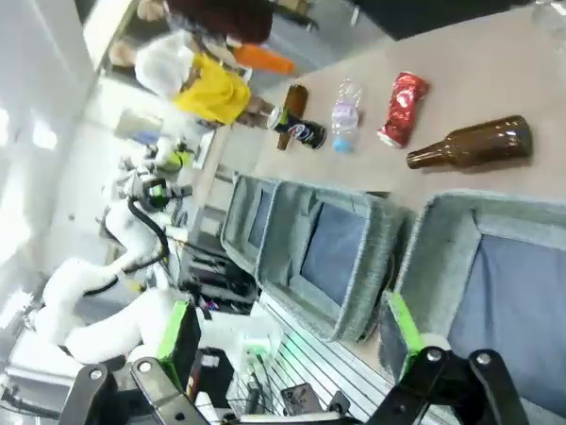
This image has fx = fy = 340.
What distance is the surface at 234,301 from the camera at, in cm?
254.3 centimeters

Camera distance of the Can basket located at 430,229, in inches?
15.0 inches

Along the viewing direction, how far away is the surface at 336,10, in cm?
300.0 centimeters

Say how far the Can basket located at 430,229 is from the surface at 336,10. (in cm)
334.4 centimeters

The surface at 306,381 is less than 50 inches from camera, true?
yes

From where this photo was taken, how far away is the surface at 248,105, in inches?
103.2 inches

